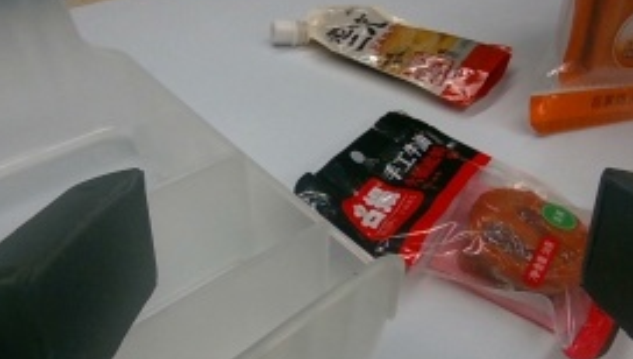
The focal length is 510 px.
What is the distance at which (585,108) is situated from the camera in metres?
0.324

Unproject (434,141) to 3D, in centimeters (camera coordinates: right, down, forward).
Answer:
(7.0, -2.3, 30.1)

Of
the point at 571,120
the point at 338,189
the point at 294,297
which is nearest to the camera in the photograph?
the point at 294,297

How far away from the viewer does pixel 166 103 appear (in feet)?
0.810

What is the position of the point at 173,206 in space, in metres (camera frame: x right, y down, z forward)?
(-0.053, 0.010, 0.191)

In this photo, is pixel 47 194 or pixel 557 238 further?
pixel 47 194

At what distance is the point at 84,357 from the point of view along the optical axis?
74 millimetres

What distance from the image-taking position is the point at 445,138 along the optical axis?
304 millimetres

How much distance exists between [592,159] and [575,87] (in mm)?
60

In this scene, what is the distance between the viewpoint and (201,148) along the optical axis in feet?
0.761

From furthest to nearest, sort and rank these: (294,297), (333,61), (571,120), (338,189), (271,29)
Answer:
(271,29) → (333,61) → (571,120) → (338,189) → (294,297)

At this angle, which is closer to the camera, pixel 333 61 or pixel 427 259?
pixel 427 259

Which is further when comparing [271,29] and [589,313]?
[271,29]

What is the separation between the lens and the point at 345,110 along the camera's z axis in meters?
0.337

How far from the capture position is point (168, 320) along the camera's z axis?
0.146m

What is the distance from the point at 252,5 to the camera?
0.459 m

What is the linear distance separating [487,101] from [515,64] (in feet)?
0.217

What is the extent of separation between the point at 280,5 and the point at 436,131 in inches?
8.86

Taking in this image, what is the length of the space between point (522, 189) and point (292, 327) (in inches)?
7.39

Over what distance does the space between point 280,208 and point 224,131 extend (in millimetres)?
131

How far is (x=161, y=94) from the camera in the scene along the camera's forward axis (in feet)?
0.816

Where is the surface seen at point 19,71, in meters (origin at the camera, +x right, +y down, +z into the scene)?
(-0.148, -0.054, 0.261)

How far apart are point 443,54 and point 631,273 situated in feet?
0.980
